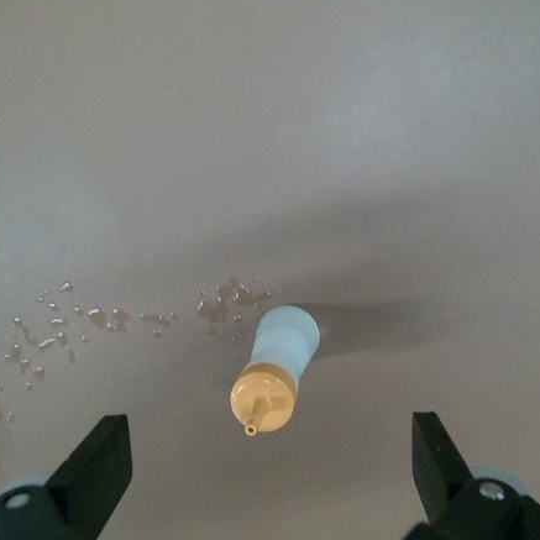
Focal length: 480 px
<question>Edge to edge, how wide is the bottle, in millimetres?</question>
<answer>46 millimeters</answer>
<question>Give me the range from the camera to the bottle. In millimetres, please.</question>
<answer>402 millimeters</answer>
